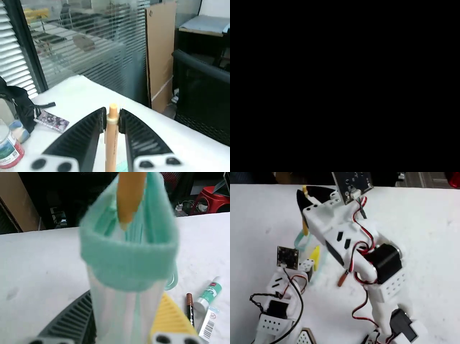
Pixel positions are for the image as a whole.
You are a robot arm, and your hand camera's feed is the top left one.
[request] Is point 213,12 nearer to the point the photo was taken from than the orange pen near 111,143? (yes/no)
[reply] No.
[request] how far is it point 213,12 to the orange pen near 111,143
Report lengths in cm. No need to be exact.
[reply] The distance is about 226 cm.
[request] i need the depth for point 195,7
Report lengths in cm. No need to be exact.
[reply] Point 195,7 sits about 182 cm away.
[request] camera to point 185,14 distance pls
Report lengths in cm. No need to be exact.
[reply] Its depth is about 165 cm.
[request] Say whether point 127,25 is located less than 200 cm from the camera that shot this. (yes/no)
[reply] Yes.
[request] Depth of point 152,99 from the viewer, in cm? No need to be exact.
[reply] 140 cm.
